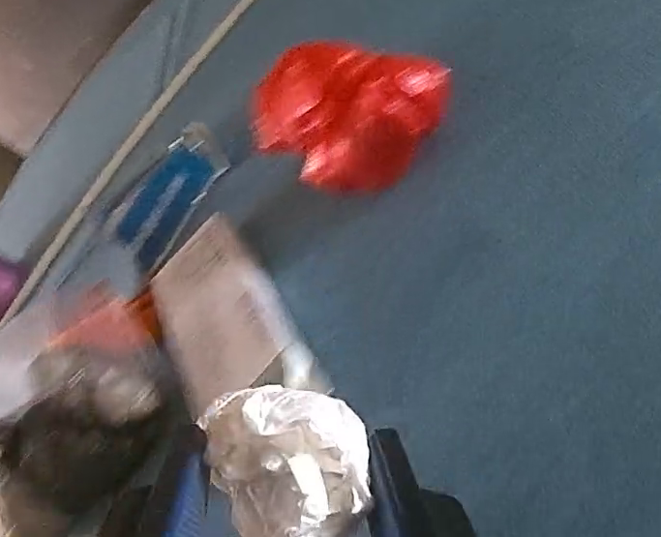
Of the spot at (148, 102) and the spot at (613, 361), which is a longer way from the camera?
The spot at (148, 102).
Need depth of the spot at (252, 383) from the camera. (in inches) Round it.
8 inches.
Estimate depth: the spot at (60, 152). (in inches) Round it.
23 inches.
